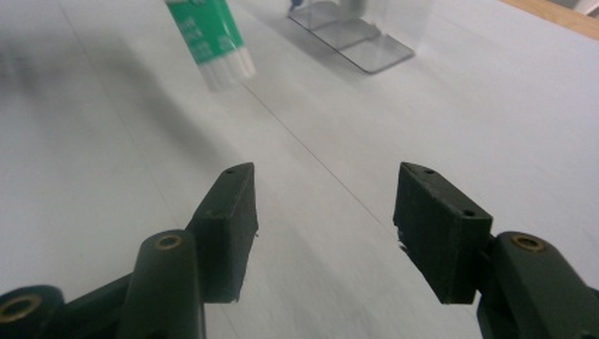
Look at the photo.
the spot at <283, 37> depth ... 286mm
farther from viewpoint the spot at <89, 149> vs the spot at <383, 85> ... the spot at <383, 85>
measured depth of the spot at <459, 140> ... 209mm
front-most of the spot at <225, 256>, the spot at <452, 116> ... the spot at <225, 256>
the spot at <287, 209> distance from viewpoint ... 176mm
